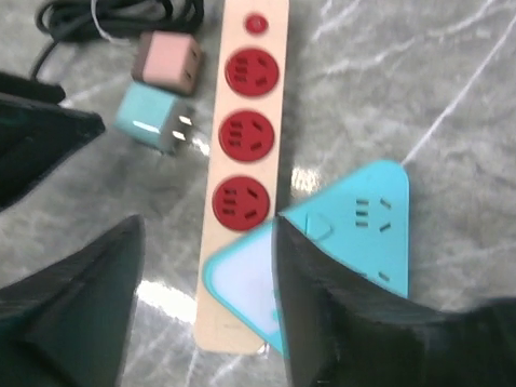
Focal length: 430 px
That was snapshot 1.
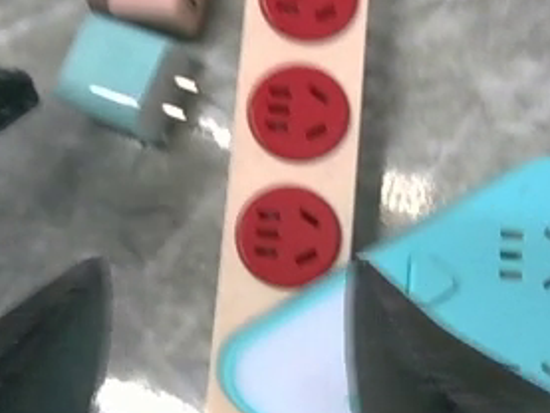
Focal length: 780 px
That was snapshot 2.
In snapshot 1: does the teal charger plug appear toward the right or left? left
